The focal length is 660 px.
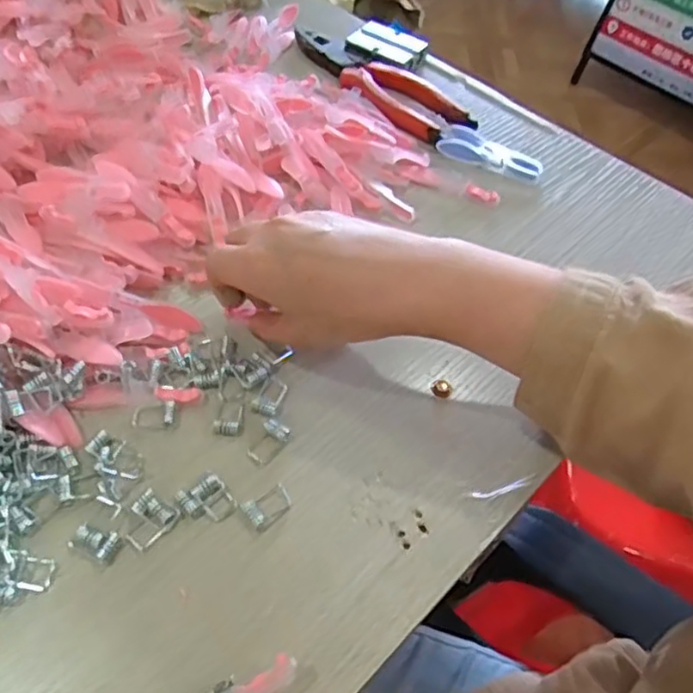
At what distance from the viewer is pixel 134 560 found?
307 millimetres

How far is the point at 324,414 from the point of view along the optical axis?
357mm

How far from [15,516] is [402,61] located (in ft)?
1.499

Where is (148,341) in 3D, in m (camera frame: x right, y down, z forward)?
(-0.113, -0.003, 0.375)

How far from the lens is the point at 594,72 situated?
185.3cm

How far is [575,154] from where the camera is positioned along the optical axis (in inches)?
20.03

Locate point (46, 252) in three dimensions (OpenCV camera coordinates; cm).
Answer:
(-17.9, -5.6, 39.2)

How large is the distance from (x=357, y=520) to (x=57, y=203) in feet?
0.872

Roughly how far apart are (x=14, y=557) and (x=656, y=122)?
1.902m

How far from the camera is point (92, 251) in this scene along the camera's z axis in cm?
39.8

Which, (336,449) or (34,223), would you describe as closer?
(336,449)

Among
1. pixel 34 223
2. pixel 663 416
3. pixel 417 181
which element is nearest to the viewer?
pixel 663 416

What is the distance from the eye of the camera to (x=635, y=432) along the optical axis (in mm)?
292

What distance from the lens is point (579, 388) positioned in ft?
0.963

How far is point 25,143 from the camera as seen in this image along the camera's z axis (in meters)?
0.438

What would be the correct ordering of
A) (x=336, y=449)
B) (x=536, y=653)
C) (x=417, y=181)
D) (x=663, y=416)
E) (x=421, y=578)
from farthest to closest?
1. (x=536, y=653)
2. (x=417, y=181)
3. (x=336, y=449)
4. (x=421, y=578)
5. (x=663, y=416)

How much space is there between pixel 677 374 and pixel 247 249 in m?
0.202

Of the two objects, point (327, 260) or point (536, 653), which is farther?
point (536, 653)

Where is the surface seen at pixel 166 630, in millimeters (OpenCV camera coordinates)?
(-80, 126, 290)

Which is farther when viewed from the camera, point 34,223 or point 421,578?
point 34,223

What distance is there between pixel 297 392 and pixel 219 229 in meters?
0.126

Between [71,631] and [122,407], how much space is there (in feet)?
0.370

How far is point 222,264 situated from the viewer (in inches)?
13.26
